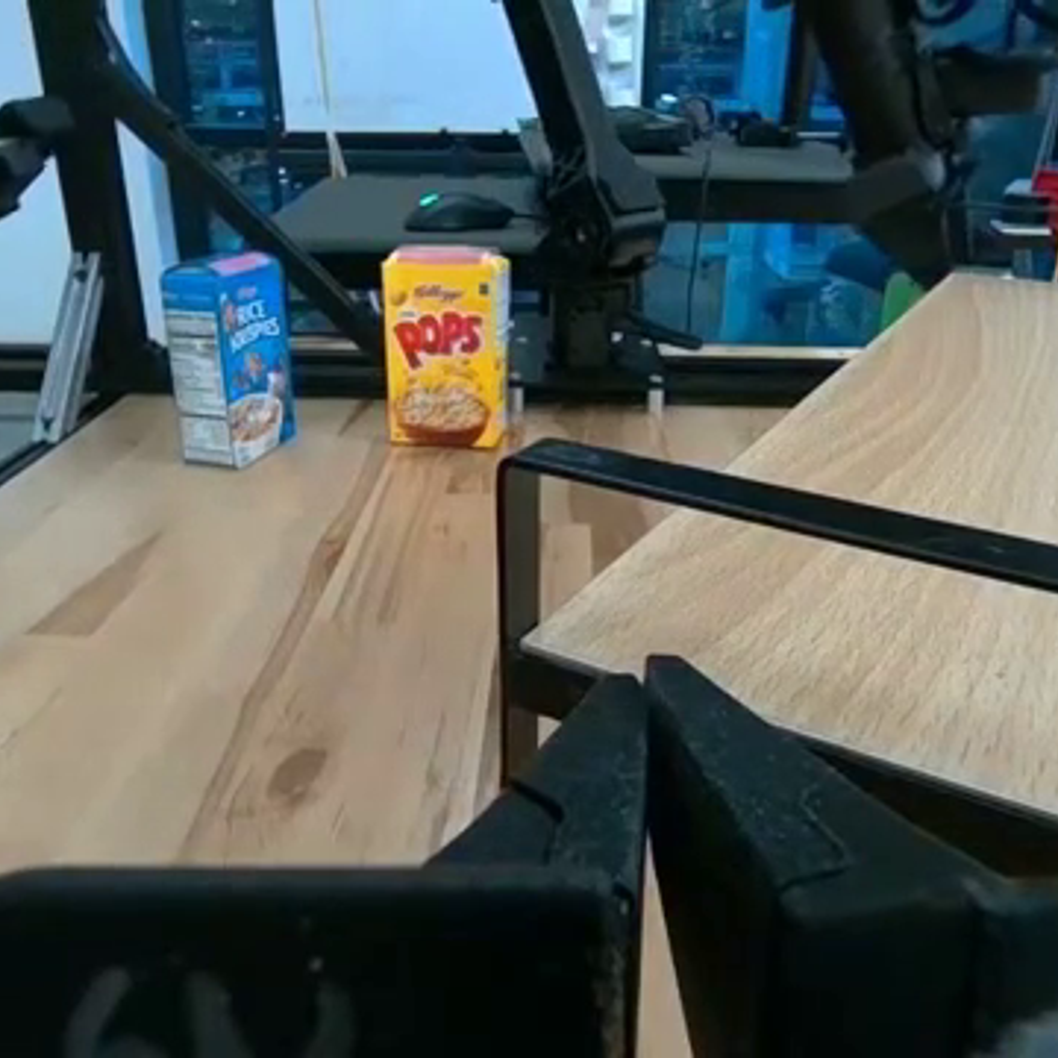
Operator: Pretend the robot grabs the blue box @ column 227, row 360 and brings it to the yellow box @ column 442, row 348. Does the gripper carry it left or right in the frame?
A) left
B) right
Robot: B) right
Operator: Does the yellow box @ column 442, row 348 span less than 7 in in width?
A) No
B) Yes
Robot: B) Yes
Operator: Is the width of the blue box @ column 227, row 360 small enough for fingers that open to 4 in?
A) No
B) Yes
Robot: B) Yes
